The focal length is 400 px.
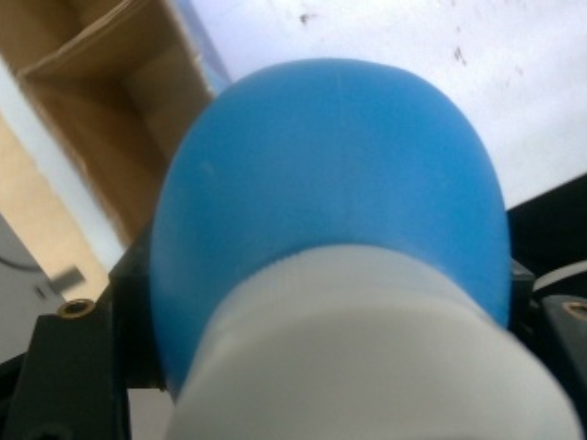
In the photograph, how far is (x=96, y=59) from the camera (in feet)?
0.867

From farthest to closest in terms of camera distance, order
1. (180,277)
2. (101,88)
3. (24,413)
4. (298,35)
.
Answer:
1. (298,35)
2. (101,88)
3. (180,277)
4. (24,413)

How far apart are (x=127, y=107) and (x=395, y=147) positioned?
331 millimetres

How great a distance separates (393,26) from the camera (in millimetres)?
368

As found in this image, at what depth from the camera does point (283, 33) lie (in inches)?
14.39

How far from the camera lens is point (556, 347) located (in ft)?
0.266

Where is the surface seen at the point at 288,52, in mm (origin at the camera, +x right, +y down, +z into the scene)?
(-5, -156, 370)

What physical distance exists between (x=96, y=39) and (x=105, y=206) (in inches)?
4.00

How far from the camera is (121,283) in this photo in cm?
9.1

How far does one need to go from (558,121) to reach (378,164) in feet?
1.318

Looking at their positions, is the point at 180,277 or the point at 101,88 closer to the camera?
the point at 180,277

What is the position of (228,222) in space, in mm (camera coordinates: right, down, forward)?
(-14, 1, 81)

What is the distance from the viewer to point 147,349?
9.2 cm

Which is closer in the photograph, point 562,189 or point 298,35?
point 298,35

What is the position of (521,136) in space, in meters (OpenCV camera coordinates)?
(0.219, -0.081, 0.402)

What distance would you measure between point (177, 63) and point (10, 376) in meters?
0.344

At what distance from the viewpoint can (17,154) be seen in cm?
40.5

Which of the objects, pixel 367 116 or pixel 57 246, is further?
pixel 57 246

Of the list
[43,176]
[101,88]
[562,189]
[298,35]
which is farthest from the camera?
[562,189]

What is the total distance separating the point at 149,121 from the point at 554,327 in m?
0.371

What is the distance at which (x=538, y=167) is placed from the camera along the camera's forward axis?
16.17 inches

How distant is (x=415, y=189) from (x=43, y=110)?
0.749 feet

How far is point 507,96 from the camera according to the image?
1.280 feet
